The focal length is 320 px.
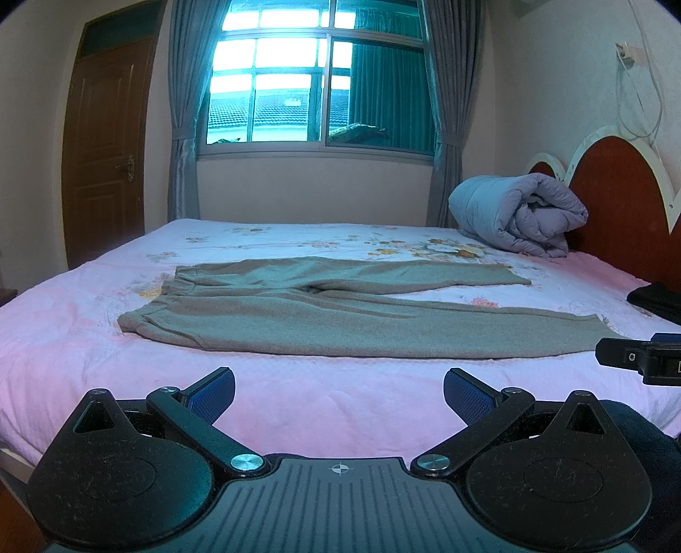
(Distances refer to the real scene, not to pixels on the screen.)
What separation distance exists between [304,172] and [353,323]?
1688mm

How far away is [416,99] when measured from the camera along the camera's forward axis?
1.908 metres

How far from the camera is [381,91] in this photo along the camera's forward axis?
1.876 meters

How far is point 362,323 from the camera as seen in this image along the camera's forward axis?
0.482 meters

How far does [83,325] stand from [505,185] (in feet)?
4.523

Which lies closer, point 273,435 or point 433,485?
point 433,485

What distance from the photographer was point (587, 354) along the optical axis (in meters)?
0.401

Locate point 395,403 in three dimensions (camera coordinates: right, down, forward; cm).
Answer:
(5.6, 11.0, 31.3)

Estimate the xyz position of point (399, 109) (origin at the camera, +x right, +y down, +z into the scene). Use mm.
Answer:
(406, -1315, 1929)

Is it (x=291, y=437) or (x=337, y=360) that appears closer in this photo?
(x=291, y=437)

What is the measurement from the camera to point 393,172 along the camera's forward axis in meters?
1.991

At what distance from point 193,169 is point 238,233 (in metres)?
0.903

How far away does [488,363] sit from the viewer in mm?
393

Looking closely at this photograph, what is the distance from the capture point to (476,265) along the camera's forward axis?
2.860 feet

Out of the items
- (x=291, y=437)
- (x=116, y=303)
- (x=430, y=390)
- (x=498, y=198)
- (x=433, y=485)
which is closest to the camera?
(x=433, y=485)

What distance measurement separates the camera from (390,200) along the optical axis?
80.54 inches

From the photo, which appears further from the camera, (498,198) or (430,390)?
(498,198)

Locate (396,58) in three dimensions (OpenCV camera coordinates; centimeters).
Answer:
(39.0, -170.2, 178.7)

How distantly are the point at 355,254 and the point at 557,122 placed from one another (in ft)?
4.768

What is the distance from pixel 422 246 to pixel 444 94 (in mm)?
1376

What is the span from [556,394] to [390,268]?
52.7 centimetres

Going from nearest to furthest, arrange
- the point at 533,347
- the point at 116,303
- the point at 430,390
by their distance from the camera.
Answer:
the point at 430,390
the point at 533,347
the point at 116,303

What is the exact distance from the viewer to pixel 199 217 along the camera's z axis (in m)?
1.889
